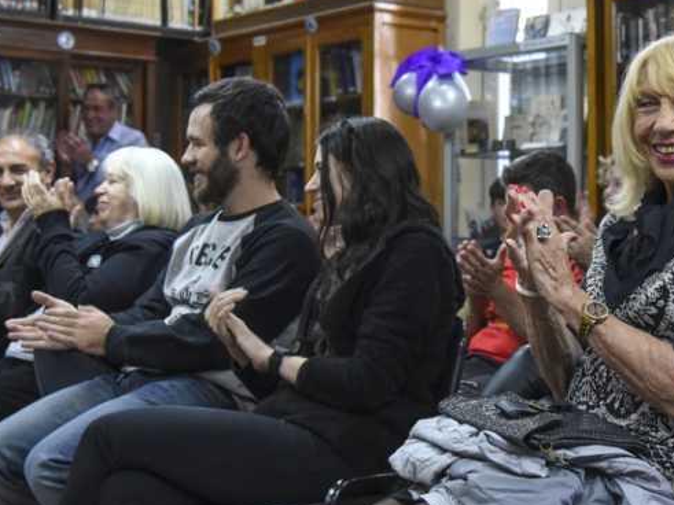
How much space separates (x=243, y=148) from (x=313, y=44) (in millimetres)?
4708

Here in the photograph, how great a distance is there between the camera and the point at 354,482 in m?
2.42

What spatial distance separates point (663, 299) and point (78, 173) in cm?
603

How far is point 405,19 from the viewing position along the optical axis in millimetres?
7484

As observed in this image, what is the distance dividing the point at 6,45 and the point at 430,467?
680 cm

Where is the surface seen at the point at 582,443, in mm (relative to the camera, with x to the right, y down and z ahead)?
(383, 299, 2047)

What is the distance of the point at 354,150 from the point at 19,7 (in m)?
6.19

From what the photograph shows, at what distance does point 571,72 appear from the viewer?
628cm

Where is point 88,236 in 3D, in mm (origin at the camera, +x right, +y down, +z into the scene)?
(-711, -45, 3836)

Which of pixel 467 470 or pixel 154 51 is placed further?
pixel 154 51

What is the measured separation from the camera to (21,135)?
4.56 m

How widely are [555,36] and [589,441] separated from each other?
15.3ft

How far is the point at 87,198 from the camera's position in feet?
22.6

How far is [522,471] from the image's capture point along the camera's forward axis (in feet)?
6.63

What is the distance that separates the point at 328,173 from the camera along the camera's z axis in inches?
111

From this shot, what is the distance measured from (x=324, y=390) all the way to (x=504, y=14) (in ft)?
15.3

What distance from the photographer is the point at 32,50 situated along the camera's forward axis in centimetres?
846

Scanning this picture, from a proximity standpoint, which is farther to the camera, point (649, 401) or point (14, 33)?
point (14, 33)

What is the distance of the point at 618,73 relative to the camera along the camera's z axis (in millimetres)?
6019

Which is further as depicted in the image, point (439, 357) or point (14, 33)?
point (14, 33)

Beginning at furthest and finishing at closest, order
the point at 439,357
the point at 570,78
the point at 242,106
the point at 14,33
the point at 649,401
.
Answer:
the point at 14,33 → the point at 570,78 → the point at 242,106 → the point at 439,357 → the point at 649,401

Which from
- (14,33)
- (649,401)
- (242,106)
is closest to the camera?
(649,401)

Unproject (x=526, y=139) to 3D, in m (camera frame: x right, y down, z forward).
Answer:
(0.96, -0.58, 6.69)
